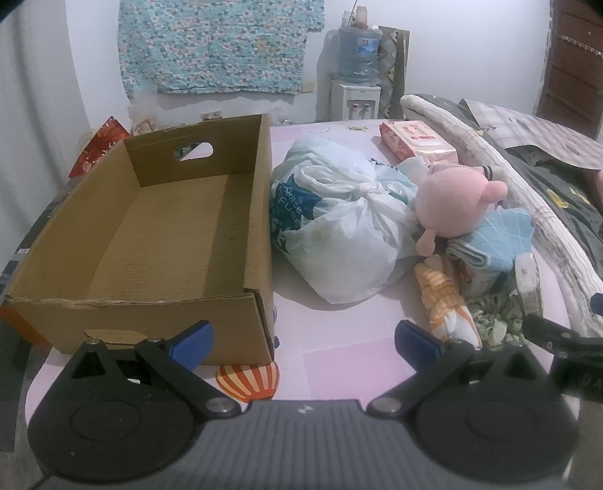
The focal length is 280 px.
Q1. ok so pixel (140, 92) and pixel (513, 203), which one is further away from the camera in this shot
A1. pixel (140, 92)

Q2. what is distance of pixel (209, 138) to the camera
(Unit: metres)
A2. 0.45 metres

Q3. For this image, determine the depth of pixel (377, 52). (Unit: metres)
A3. 1.43 metres

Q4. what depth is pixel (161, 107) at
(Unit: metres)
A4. 1.60 metres

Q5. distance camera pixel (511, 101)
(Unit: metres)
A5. 1.78 metres

